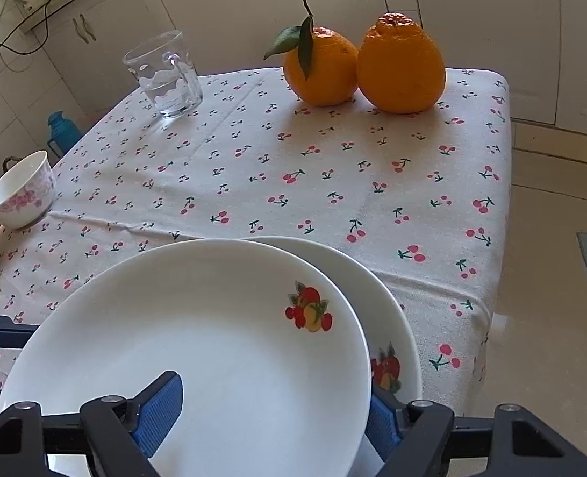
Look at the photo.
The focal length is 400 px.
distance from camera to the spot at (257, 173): 33.8 centimeters
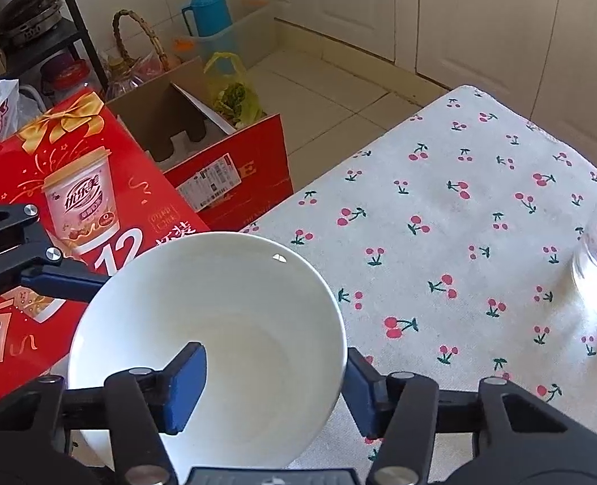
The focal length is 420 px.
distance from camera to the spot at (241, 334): 16.9 centimeters
